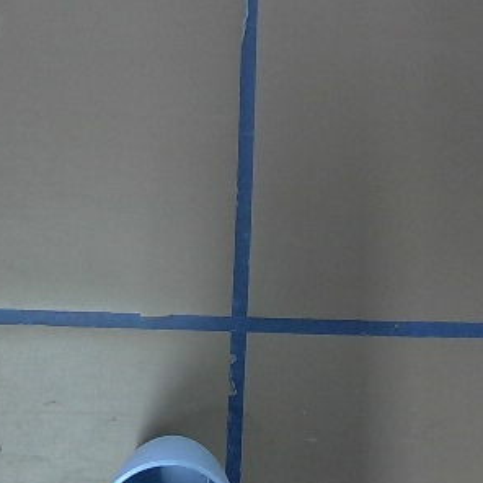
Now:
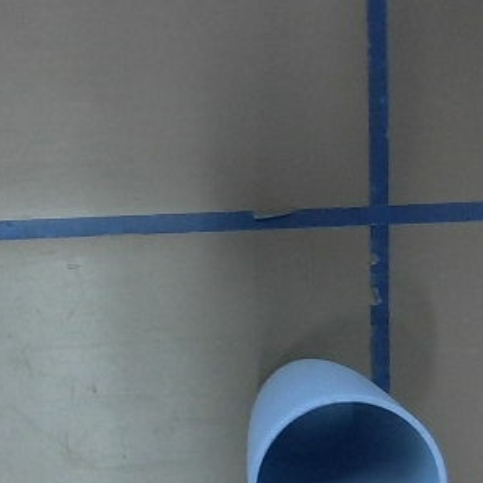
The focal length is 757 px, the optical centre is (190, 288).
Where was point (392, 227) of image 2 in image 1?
[249, 334]
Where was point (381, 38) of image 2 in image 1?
[245, 188]
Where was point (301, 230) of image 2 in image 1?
[176, 332]
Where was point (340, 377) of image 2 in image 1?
[187, 449]
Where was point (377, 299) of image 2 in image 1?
[234, 390]
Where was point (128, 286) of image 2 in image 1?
[35, 366]
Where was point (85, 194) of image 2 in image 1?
[7, 291]
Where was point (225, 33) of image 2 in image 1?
[125, 176]
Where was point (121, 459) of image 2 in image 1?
out of view
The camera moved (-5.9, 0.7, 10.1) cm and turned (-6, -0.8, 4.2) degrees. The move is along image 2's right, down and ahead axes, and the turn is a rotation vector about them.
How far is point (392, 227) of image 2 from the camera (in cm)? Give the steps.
In image 1: (249, 334)
Lens distortion: small
With the camera's turn undone = (249, 334) rotated by (6, 0.8, -4.2) degrees = (260, 250)
Disparity in x = 260 - 392 = -132 px
Pixels from centre = 260 - 190 = 70 px
Depth = (focal length * move right - pixels from centre * move ahead) / disparity = (757 * (-5.9) - 70 * 10.1) / (-132) = (-4466.3 - 707) / (-132) = -5173.3 / (-132) = 39.2 cm
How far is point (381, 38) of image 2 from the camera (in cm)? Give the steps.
In image 1: (245, 188)
Lens distortion: small
With the camera's turn undone = (245, 188) rotated by (6, 0.8, -4.2) degrees = (246, 102)
Disparity in x = 246 - 381 = -135 px
Pixels from centre = 246 - 190 = 56 px
Depth = (focal length * move right - pixels from centre * move ahead) / disparity = (757 * (-5.9) - 56 * 10.1) / (-135) = (-4466.3 - 565.6) / (-135) = -5031.9 / (-135) = 37.3 cm
